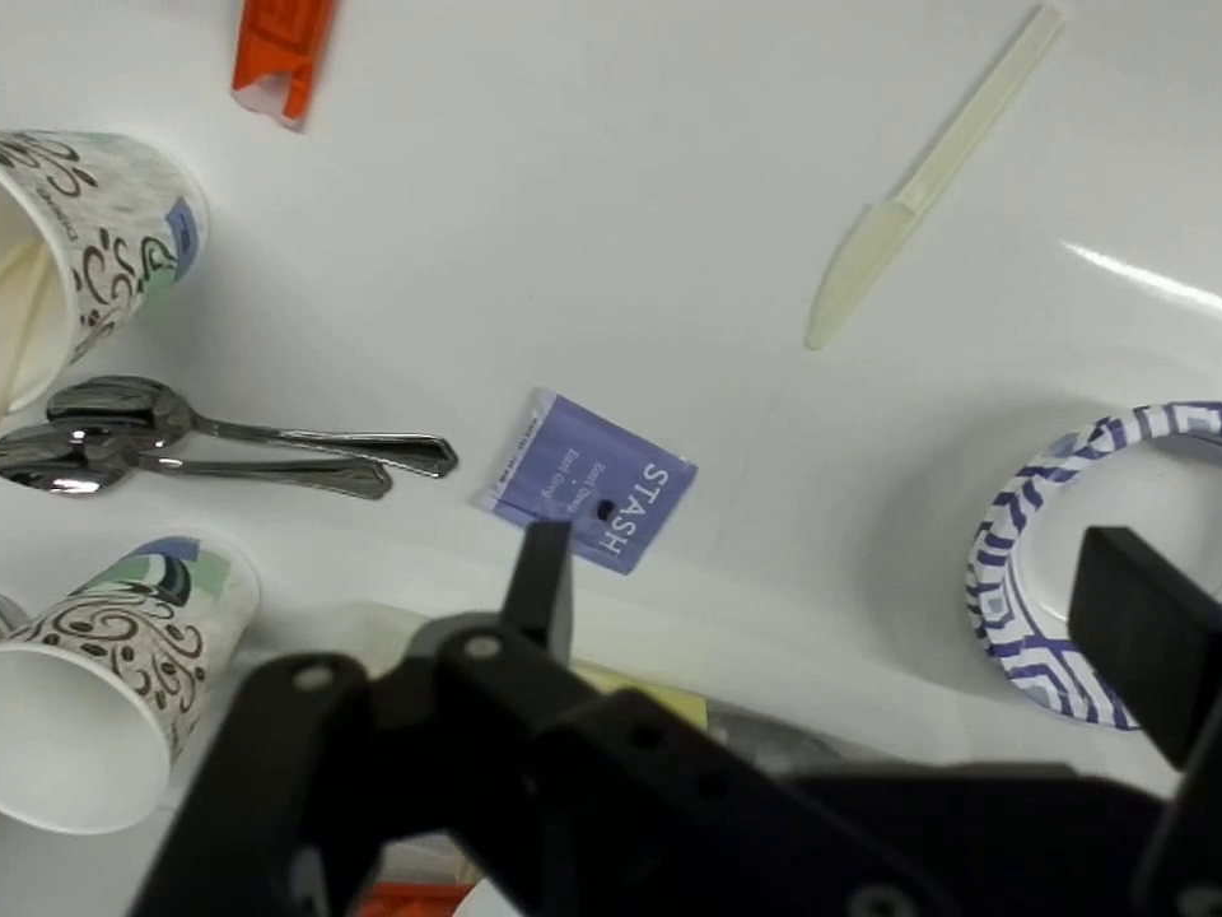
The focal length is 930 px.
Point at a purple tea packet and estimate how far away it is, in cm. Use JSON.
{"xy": [600, 492], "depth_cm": 42.3}
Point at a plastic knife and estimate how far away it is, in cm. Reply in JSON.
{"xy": [932, 180], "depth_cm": 36.2}
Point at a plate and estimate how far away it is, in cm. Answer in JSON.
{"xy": [1197, 503], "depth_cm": 40.8}
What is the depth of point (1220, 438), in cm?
37.6
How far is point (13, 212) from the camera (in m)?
0.342
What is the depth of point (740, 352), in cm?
39.5
